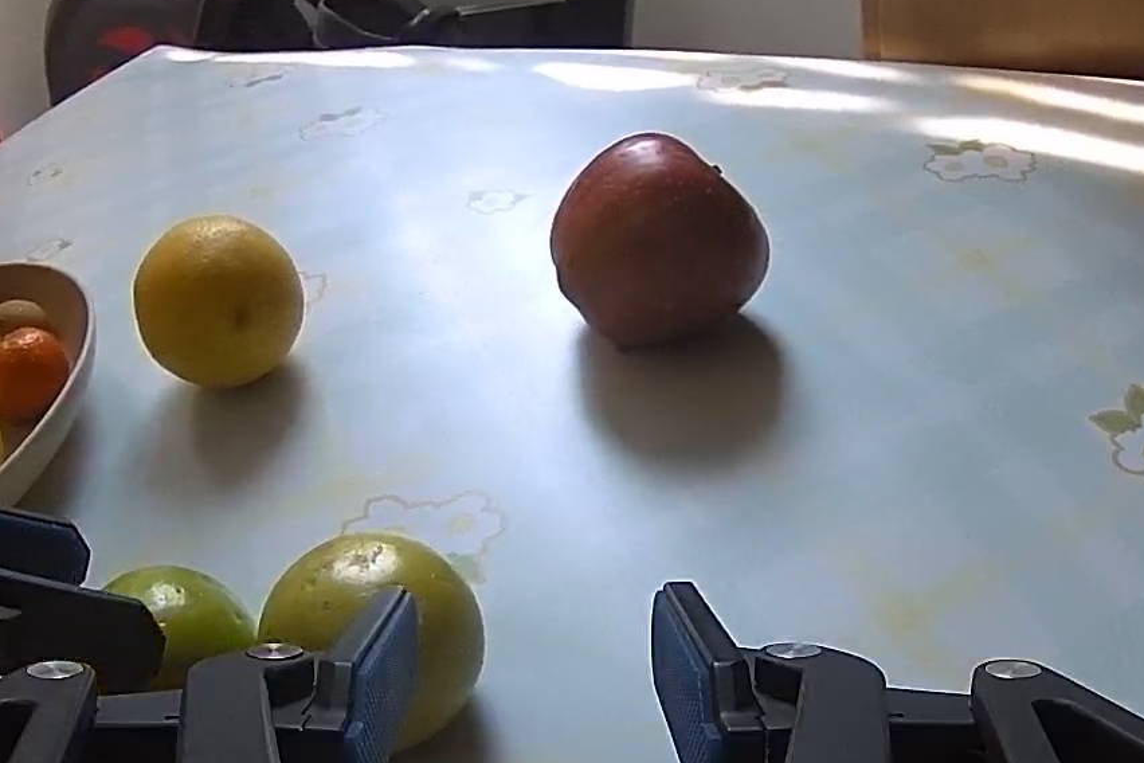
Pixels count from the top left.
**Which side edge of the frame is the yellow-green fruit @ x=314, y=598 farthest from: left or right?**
Right

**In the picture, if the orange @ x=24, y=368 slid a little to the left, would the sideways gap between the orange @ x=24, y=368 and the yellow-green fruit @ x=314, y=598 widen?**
Yes

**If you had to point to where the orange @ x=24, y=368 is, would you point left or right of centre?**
Left

